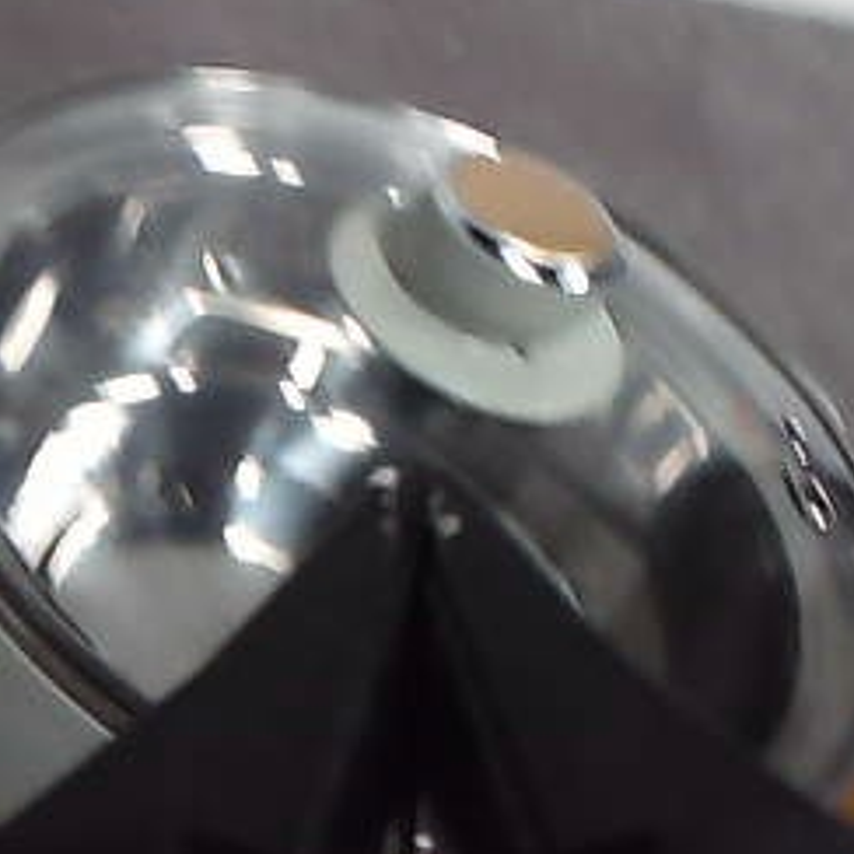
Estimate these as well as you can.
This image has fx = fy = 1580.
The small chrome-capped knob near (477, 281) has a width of 5 centimeters.
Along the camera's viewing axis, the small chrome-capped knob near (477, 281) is 31 centimeters out.
